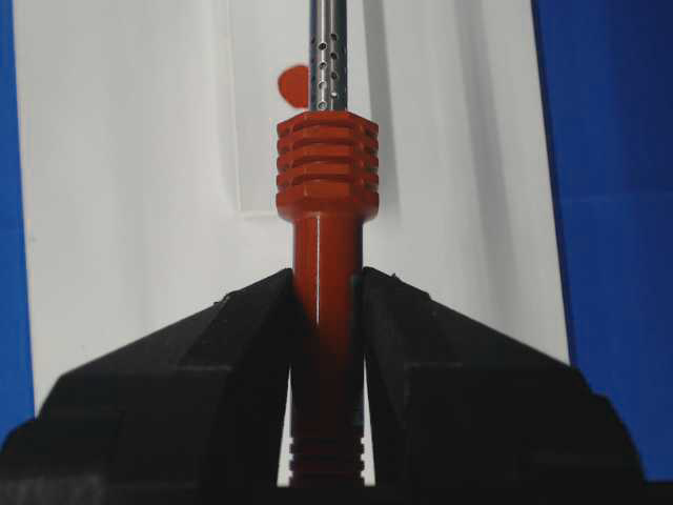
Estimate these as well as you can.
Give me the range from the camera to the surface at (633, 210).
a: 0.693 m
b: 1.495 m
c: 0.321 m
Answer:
c: 0.321 m
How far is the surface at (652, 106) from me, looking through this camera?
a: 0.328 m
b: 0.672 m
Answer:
a: 0.328 m
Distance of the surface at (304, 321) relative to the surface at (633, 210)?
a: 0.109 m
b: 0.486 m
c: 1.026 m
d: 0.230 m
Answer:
d: 0.230 m
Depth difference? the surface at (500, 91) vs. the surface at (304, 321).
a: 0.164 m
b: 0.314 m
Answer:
a: 0.164 m
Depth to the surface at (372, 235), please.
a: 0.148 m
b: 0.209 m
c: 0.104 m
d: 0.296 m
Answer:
d: 0.296 m
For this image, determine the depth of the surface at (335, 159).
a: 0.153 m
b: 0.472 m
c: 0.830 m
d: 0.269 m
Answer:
a: 0.153 m
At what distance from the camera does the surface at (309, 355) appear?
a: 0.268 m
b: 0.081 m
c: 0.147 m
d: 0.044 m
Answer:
c: 0.147 m
